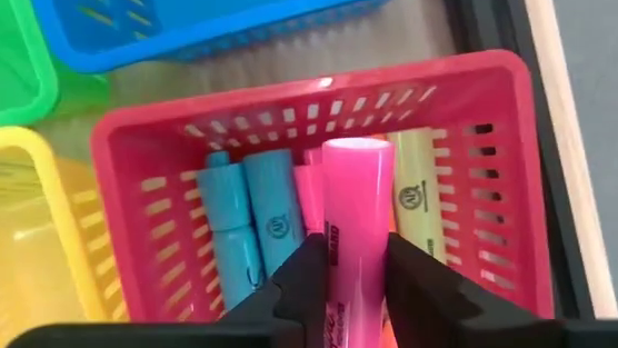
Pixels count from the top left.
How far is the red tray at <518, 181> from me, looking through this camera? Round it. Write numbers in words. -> ten centimetres
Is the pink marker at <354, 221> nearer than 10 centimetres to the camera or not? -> yes
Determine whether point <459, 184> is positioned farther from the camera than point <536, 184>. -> yes
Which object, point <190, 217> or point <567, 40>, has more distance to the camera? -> point <567, 40>
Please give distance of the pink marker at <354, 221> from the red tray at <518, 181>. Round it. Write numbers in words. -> five centimetres
